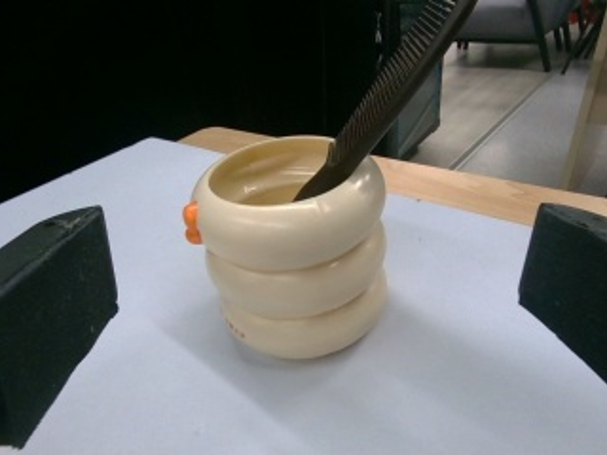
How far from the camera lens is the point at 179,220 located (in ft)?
1.235

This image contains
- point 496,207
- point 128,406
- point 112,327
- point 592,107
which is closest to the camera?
point 128,406

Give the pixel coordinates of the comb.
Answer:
(389, 80)

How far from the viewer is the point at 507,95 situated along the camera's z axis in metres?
2.558

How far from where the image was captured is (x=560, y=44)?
10.553 feet

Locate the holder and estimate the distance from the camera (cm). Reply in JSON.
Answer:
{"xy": [298, 256], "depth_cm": 18.7}

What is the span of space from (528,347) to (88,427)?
0.781 ft

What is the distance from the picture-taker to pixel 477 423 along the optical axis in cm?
19.4

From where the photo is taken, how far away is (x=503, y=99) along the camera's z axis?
8.223 ft

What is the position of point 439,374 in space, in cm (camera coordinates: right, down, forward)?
(7.1, 7.7, 21.8)

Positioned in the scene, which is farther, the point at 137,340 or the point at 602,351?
the point at 137,340

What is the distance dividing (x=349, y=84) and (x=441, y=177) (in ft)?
3.624

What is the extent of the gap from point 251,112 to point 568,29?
9.723ft

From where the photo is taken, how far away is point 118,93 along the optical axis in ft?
3.891

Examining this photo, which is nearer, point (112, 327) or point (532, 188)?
point (112, 327)

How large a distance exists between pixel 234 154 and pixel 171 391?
0.138 m

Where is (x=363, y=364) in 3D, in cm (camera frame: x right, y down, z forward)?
(3.3, 7.6, 22.8)

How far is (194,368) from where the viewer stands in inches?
9.32

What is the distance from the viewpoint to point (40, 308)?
0.065m
